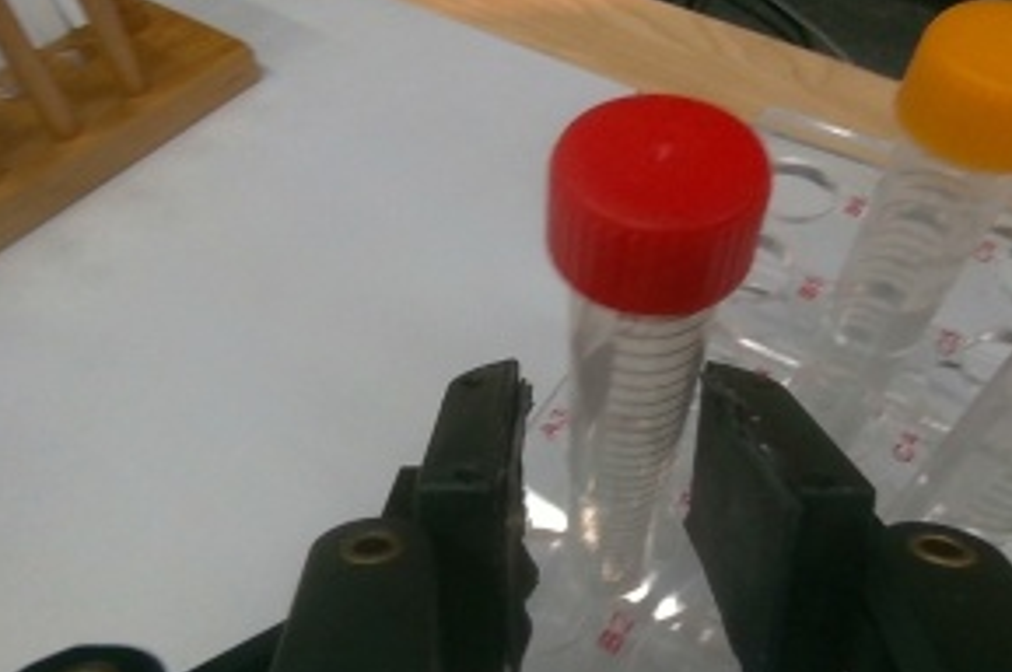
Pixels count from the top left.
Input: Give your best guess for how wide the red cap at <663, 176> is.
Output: About 19 mm across.
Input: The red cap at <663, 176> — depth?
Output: Maybe 67 mm.
